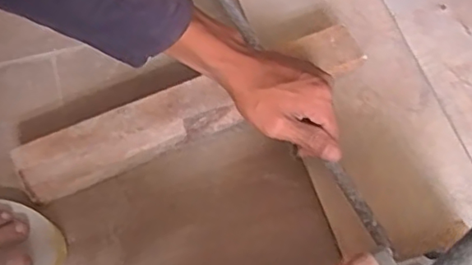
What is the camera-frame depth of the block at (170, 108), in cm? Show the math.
Opposite edges: (21, 180), (360, 49)
Actual span parallel to the image plane ≈ 34.0 cm
Span in the image = √((360 - 21)² + (180 - 49)²) = 363 px
Focal length ≈ 550 px
Distance = focal length × actual span / span in the image = 550 × 34.0 / 363 = 51.5 cm
